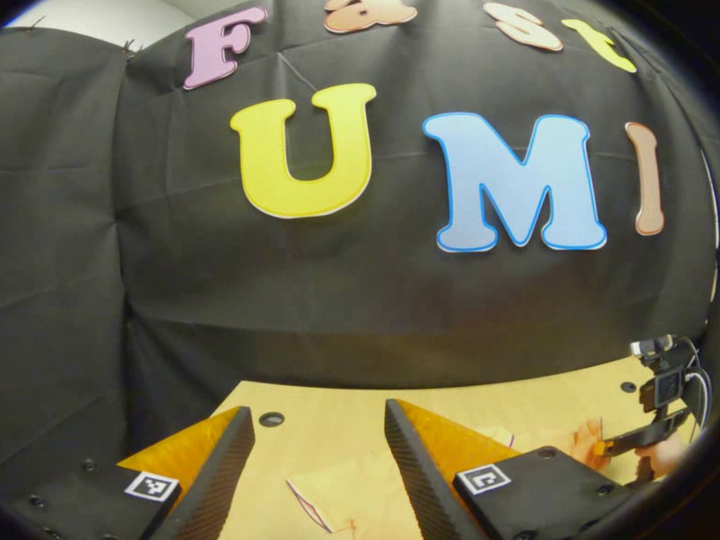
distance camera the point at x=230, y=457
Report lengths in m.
about 0.090 meters
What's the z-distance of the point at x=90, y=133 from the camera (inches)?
about 21.2 inches
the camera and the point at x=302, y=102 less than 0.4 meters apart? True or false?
false
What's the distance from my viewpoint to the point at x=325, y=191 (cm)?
about 60.4 centimeters
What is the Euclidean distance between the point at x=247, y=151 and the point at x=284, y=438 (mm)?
about 734 millimeters
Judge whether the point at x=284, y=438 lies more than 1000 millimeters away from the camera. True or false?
false
